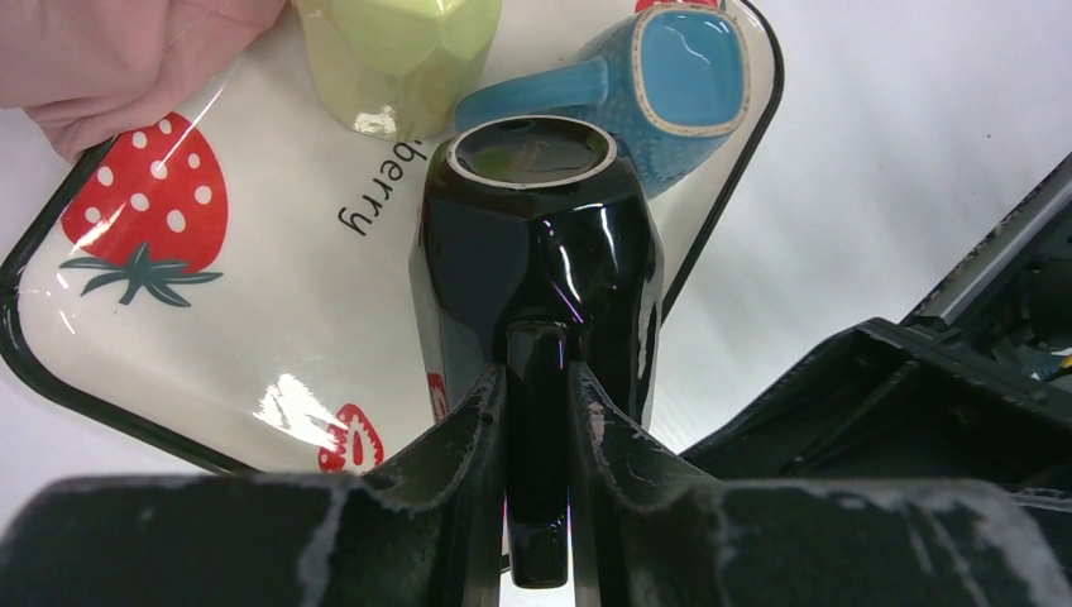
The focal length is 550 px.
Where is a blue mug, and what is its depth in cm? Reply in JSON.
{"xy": [652, 85], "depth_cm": 19.8}
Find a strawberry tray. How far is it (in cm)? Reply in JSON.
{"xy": [206, 302], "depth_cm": 24.8}
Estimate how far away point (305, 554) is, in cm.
3.1
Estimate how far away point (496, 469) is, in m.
0.078
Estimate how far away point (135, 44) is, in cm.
19.0
